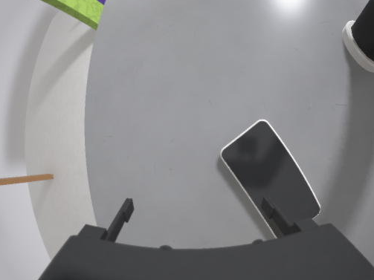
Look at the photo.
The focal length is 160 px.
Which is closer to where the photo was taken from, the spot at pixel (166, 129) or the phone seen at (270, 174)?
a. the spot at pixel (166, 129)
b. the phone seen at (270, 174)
b. the phone seen at (270, 174)
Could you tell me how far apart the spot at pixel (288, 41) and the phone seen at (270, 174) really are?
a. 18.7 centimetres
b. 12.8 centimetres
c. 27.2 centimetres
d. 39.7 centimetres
a. 18.7 centimetres
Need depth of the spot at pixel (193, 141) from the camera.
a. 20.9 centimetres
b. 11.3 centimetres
a. 20.9 centimetres
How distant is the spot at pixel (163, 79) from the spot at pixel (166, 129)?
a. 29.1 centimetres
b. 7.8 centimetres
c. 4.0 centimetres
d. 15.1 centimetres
b. 7.8 centimetres
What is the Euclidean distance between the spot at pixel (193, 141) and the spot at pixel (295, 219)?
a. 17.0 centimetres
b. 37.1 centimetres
a. 17.0 centimetres
